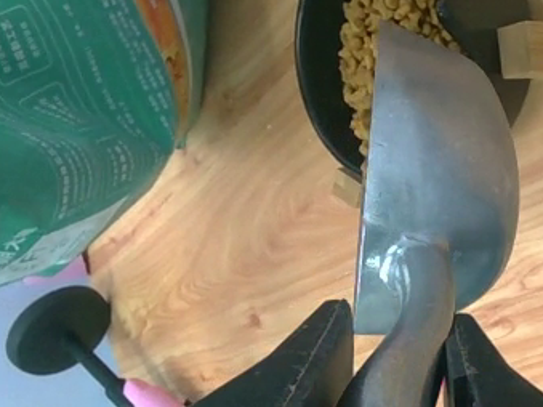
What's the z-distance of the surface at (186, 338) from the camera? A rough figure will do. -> Roughly 68 cm.
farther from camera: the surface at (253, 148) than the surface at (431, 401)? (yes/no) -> Yes.
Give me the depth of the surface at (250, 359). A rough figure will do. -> Roughly 59 cm.
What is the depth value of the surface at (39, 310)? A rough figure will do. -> Roughly 77 cm.
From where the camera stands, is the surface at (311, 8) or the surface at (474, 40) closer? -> The surface at (474, 40).
